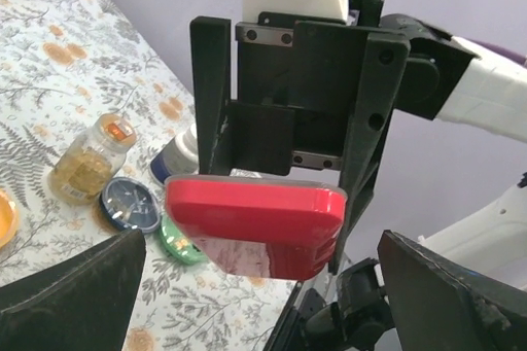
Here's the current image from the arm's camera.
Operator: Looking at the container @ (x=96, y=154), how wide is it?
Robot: around 1.9 inches
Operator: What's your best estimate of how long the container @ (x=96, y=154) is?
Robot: around 4.0 inches
